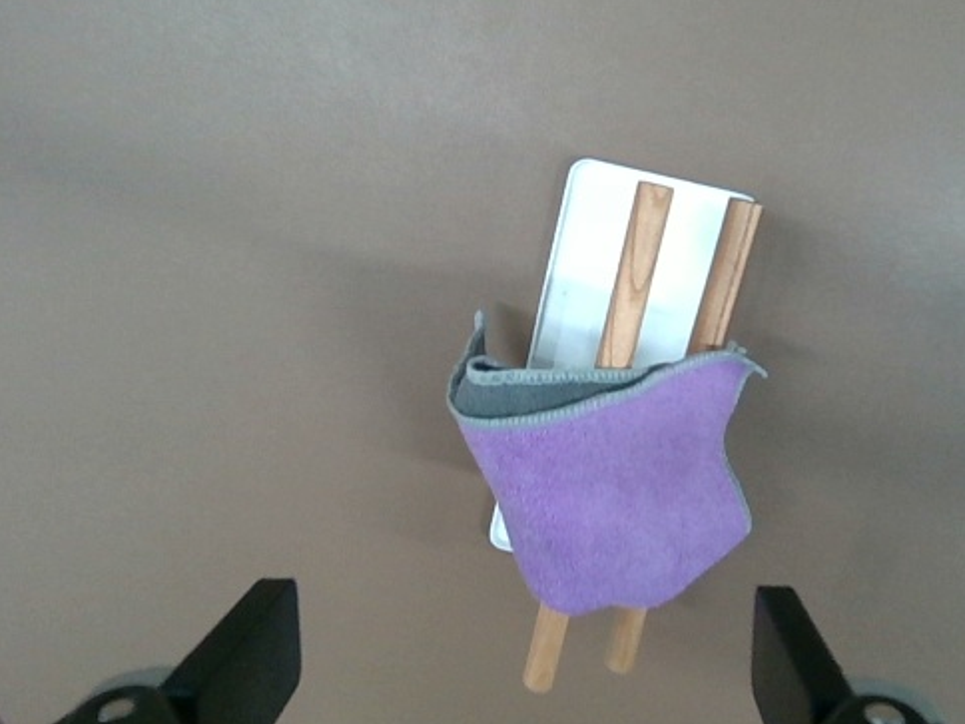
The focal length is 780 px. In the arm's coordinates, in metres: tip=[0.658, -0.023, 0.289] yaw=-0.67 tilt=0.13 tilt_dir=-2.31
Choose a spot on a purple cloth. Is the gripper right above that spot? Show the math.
Purple cloth: at (617, 489)
Going straight down, the gripper lands at: (553, 415)
Error right in the image ≈ 0.025 m
Error up in the image ≈ -0.039 m
Image right, in the arm's axes = (cos(yaw), sin(yaw)) = (cos(-0.67), sin(-0.67)) = (0.784, -0.621)
Image up, in the arm's axes = (-sin(yaw), cos(yaw)) = (0.621, 0.784)
Move = error right × image right + error up × image up = 0.025 × (0.784, -0.621) + (-0.039) × (0.621, 0.784) = (-0.005, -0.046) m
Target = tip + move = (0.658, -0.023) + (-0.005, -0.046) = (0.653, -0.069) m
Distance to move = √((-0.005)² + (-0.046)²) = 0.046 m
Lined up (within 0.02 m)? 0.046 ≥ 0.02, so no
